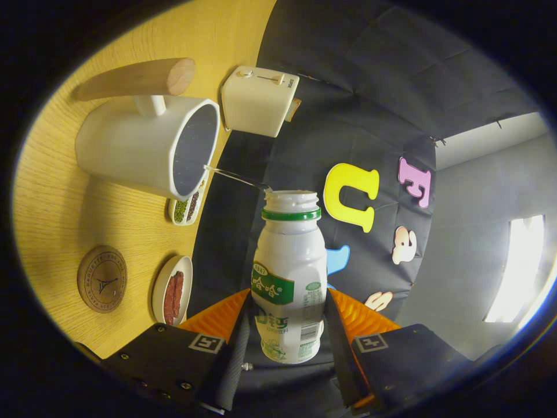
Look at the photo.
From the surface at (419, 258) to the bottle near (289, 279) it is 1.25 m.
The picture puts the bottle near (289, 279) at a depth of 0.10 m.
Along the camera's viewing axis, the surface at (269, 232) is 0.11 m out.
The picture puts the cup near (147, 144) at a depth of 0.08 m.
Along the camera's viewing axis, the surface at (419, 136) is 0.99 m out.
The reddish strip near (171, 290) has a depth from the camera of 0.30 m.
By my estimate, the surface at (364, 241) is 0.84 m from the camera.
